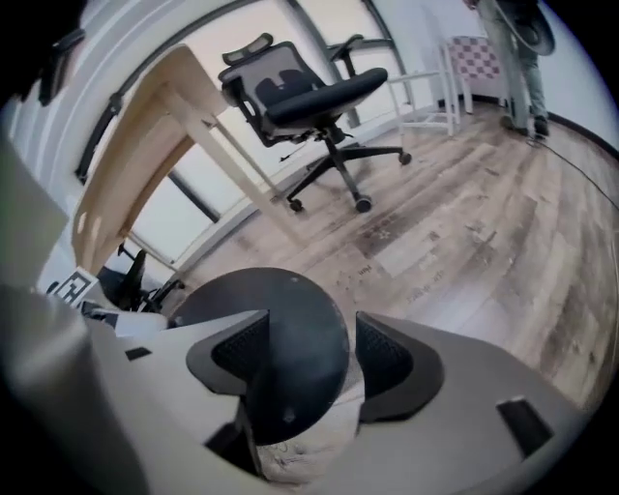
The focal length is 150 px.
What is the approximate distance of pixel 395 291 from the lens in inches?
12.88

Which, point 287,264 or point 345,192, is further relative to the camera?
point 345,192

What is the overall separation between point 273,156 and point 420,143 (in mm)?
1165

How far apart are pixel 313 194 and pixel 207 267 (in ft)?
3.03

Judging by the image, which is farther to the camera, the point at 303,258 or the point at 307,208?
the point at 307,208

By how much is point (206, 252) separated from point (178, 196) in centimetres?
62.8

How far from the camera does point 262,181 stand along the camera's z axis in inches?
51.20

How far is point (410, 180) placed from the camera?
0.53 metres

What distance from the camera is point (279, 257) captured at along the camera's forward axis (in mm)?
621

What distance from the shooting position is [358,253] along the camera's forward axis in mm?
448

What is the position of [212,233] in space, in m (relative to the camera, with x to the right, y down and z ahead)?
(-0.858, -0.093, 1.146)

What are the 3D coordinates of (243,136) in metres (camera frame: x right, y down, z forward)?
(-0.573, -0.923, 1.028)

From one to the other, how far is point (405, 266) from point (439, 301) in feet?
0.40

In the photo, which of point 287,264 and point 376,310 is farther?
point 287,264

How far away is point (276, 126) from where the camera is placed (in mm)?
364

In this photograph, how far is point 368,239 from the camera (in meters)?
0.46

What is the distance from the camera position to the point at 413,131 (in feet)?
2.58

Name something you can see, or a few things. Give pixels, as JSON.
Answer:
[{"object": "pale wooden desk", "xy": [136, 163]}]
